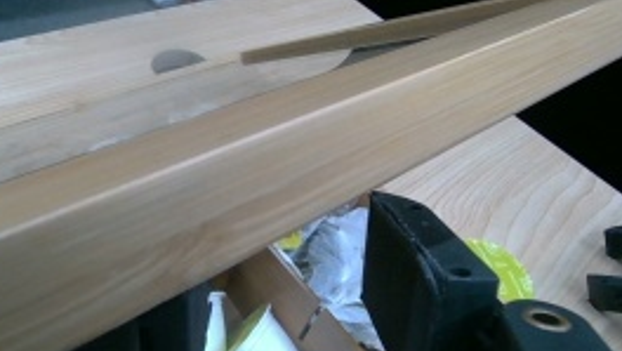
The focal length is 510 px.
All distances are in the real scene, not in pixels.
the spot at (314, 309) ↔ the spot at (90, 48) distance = 31.3cm
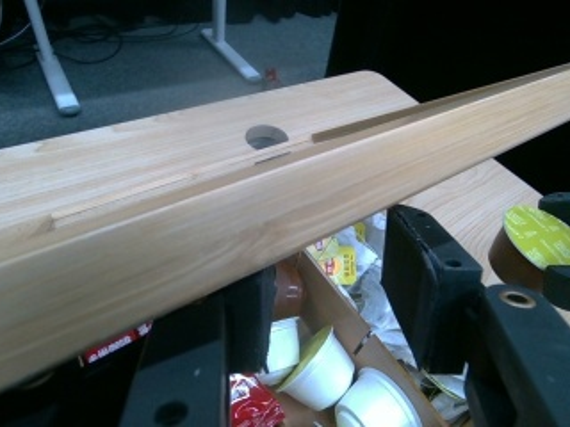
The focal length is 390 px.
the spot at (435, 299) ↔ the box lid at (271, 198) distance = 3.9cm
